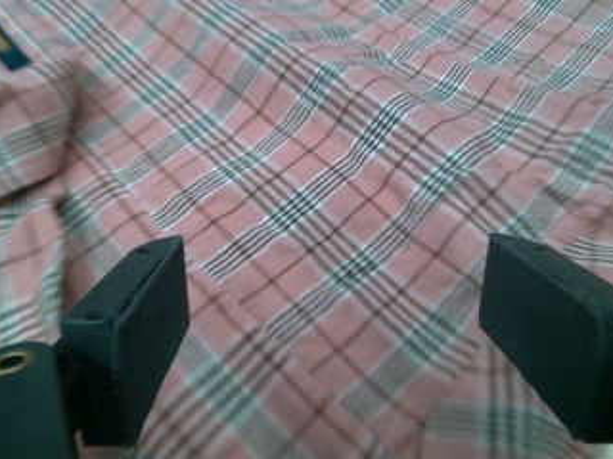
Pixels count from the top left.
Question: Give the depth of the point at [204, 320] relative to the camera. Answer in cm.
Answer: Around 14.0 cm.

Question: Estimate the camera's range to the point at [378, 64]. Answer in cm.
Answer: That's 20.0 cm.

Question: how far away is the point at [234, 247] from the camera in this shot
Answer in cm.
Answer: Somewhere near 15.3 cm.

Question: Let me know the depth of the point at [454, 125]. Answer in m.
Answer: Depth: 0.178 m.

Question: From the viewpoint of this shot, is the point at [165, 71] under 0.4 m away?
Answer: Yes

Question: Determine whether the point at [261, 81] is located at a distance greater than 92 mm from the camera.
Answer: Yes

